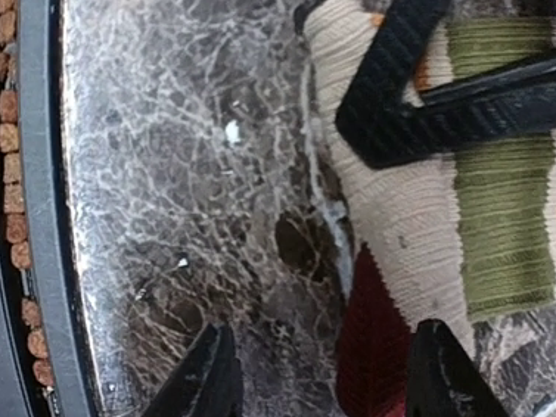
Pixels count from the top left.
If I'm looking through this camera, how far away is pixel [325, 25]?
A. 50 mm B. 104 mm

B

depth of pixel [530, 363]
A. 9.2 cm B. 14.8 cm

B

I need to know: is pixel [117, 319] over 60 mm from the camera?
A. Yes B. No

A

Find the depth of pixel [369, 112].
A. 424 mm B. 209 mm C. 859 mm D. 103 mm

D

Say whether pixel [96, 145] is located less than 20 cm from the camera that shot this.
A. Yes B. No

A

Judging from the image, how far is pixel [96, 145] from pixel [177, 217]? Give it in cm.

2.6 cm

